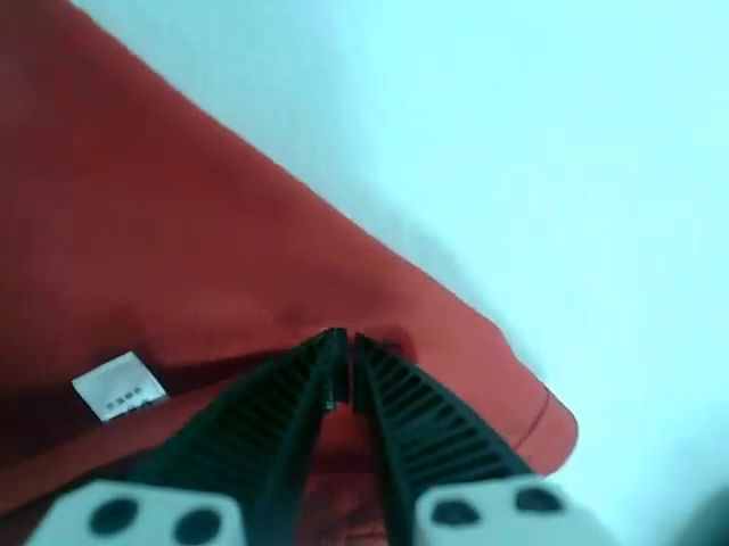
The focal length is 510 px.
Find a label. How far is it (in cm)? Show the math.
Position in the image: (117, 386)
Edge pixels: (87, 404), (152, 372)
Size in the image = √((152 - 87)² + (404 - 372)²) = 72 px
Real size ≈ 1.8 cm
Distance from the camera = focal length × real size / size in the image = 510 × 1.8 / 72 = 12.8 cm
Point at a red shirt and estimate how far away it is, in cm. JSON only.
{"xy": [171, 228], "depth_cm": 13.1}
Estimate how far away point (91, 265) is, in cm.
13.0
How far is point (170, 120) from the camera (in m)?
0.130
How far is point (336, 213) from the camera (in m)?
0.141
